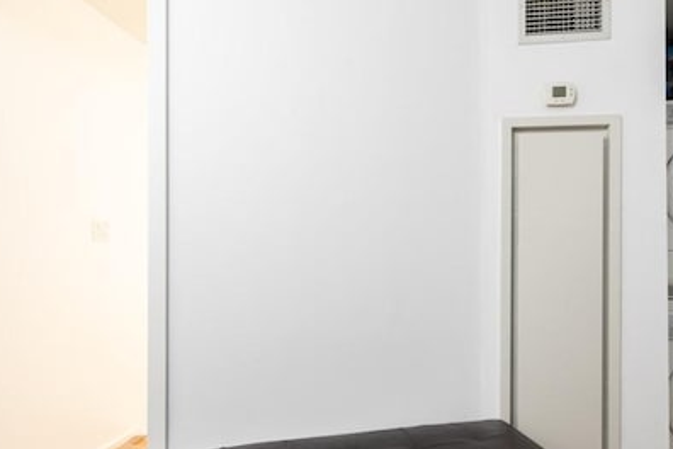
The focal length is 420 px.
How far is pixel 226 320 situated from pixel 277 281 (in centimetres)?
23

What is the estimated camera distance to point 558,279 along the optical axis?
1541 mm

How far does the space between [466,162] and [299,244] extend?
0.72 meters

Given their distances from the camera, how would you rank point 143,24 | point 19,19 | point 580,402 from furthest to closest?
point 143,24 > point 19,19 > point 580,402

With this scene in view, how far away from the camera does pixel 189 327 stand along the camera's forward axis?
5.08 feet

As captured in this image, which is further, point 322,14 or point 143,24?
point 143,24

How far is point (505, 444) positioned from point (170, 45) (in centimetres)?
178

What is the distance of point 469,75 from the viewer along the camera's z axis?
1.69 metres

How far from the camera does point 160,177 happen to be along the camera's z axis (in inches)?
61.8

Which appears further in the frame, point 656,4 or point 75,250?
point 75,250

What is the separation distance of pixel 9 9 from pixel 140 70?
0.79 m

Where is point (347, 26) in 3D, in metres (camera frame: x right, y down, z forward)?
(0.06, -0.73, 1.68)

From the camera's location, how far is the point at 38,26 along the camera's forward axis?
7.17ft

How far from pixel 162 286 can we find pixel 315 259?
21.0 inches

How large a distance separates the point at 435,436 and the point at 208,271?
1.00 meters

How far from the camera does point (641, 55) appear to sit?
5.16 feet

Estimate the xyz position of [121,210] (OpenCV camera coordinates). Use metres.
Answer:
(-1.22, -0.06, 2.64)

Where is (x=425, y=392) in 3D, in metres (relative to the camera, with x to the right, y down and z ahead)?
(0.35, 0.66, 1.56)

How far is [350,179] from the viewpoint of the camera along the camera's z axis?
1.63 meters

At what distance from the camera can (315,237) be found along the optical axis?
5.25 feet

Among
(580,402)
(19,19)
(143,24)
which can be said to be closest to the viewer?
(580,402)

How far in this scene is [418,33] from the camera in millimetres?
1691

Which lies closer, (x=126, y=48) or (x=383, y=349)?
(x=383, y=349)
